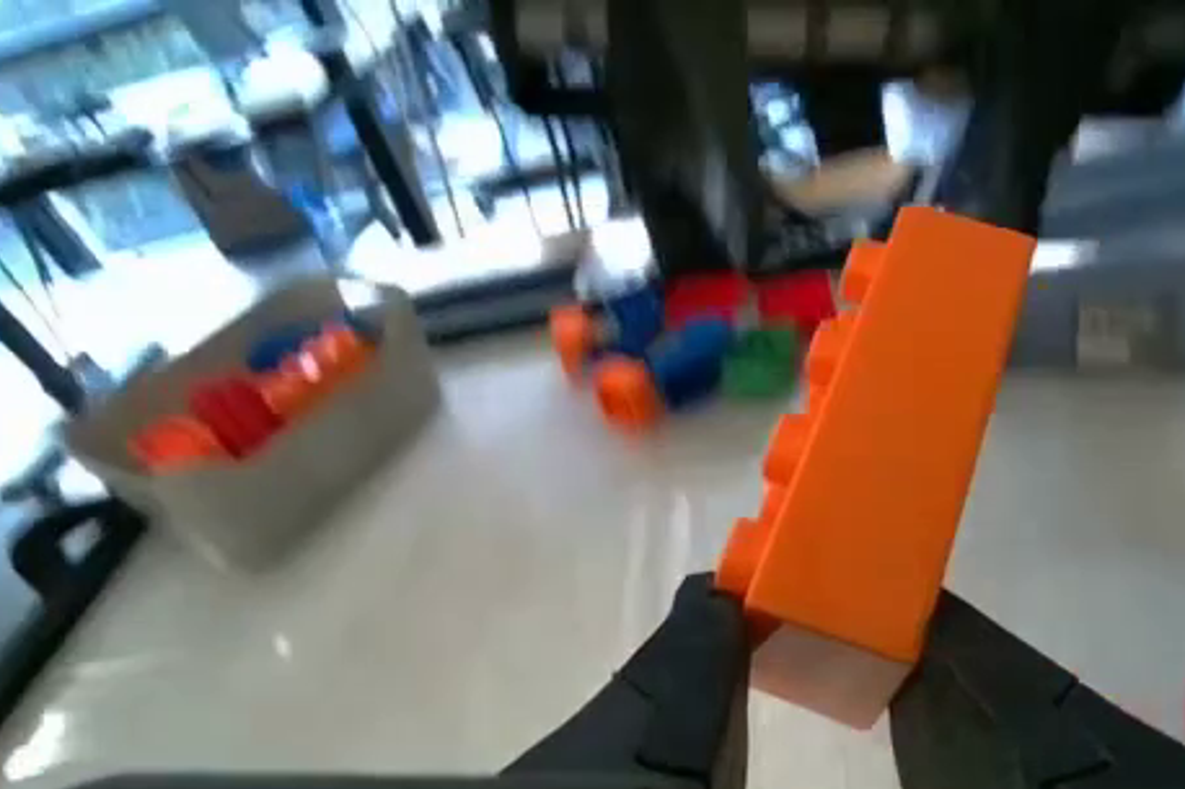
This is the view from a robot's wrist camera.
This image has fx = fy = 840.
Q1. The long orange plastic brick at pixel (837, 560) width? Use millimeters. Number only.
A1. 19

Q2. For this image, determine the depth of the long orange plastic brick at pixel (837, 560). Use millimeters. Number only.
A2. 89

